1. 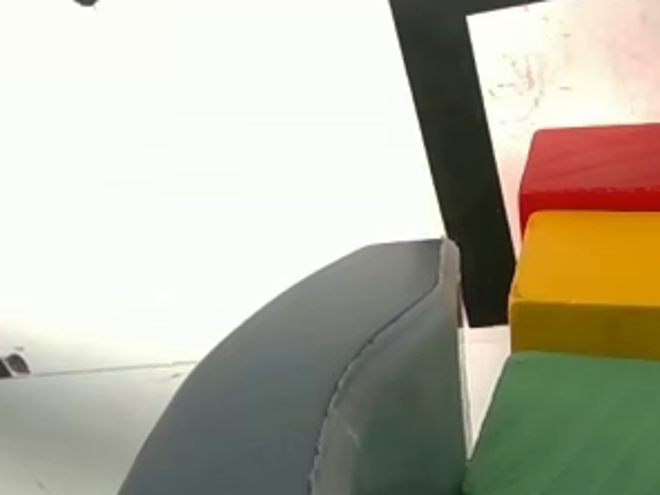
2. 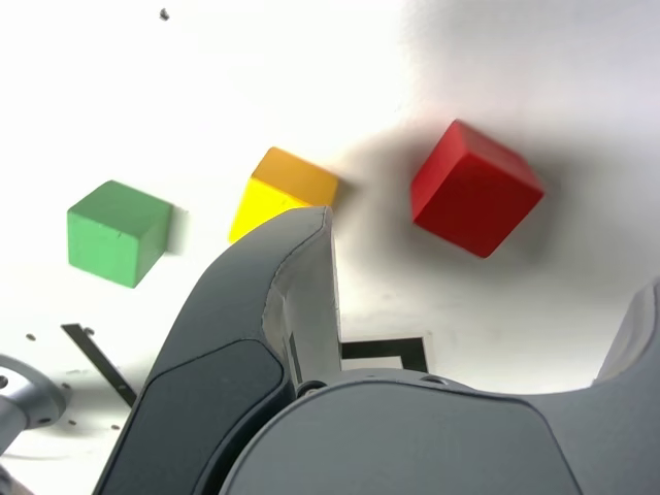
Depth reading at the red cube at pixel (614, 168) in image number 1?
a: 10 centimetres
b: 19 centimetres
b
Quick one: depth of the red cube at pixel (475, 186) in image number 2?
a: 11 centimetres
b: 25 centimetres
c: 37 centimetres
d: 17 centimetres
d
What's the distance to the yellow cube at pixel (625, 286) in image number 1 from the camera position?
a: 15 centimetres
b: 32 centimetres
a
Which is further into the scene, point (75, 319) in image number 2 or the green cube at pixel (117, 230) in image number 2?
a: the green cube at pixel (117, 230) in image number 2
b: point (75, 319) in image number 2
b
